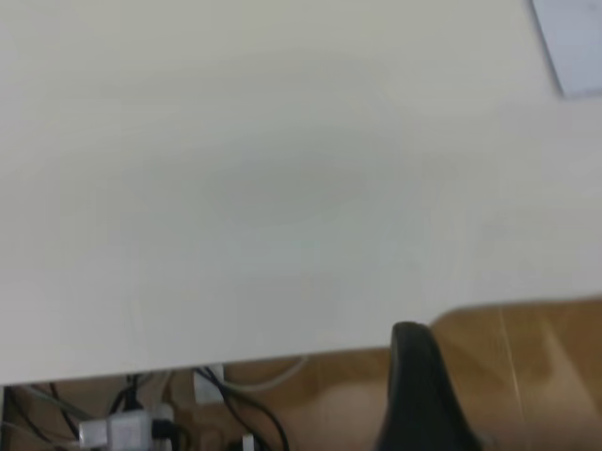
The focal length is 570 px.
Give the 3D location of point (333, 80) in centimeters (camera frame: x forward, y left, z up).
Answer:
(50.6, -2.3, 13.4)

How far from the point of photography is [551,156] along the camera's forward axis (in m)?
0.485

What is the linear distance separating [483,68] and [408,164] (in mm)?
114

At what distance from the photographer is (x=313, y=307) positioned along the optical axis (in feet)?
1.477

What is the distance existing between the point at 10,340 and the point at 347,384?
82.8 cm

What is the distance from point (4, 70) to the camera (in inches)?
20.09

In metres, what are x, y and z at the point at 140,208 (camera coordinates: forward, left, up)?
(0.474, 0.137, 0.020)

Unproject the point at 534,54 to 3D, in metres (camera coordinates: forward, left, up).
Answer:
(0.512, -0.200, 0.157)

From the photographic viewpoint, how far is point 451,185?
478 mm

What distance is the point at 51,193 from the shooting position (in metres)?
0.479

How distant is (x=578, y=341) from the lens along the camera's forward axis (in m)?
1.205

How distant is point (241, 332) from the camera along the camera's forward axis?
44.4 cm

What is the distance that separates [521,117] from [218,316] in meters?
0.303

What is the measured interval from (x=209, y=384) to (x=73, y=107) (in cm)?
80.2

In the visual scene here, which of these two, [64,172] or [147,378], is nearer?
[64,172]

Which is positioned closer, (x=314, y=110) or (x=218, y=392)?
(x=314, y=110)

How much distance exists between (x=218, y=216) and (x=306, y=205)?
2.85 inches

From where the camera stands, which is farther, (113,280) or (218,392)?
(218,392)

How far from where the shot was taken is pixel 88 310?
1.478 feet

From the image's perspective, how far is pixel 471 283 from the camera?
45.6 cm

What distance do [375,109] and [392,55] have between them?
0.055m
